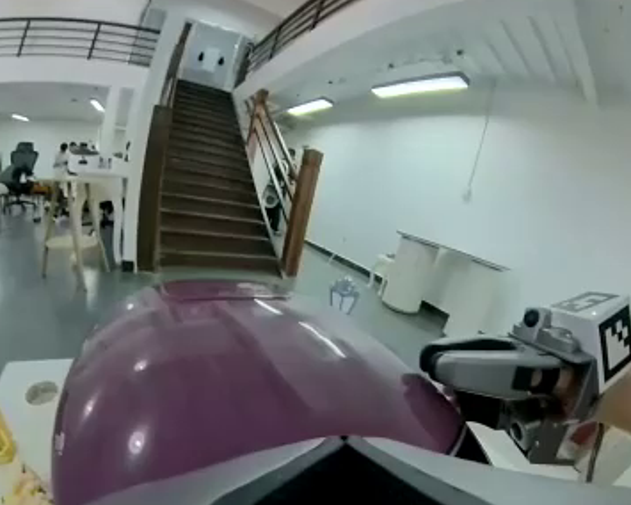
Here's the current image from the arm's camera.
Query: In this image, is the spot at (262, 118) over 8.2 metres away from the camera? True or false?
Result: false
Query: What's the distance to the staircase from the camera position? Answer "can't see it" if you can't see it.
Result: 3.23 metres
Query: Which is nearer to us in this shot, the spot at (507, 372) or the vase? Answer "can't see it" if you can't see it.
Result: can't see it
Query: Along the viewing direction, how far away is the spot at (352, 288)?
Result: 0.62 metres
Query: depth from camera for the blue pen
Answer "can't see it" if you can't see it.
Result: can't see it
